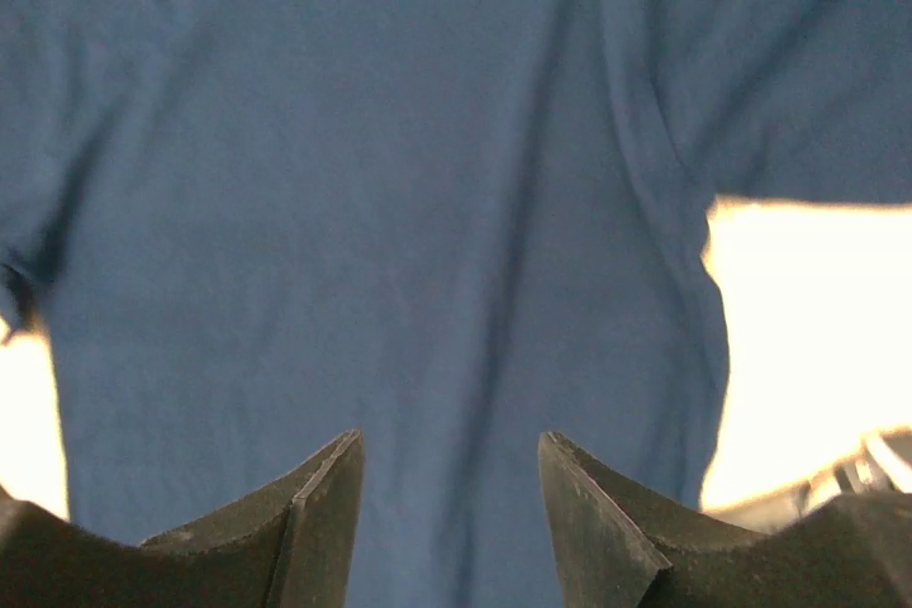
how far is the sleeve located at (820, 94) in front of gripper along the direction its pointing
Report lengths in inches.
=> 4.8 in
Lateral offset direction of the cloth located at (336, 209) relative to the TCP: left or right?
=> left
Is the sleeve located at (820, 94) sitting left or right of the fingertips?
=> right
How much more forward travel do the fingers need to be level with the cloth (inches)?
=> 6.6 in
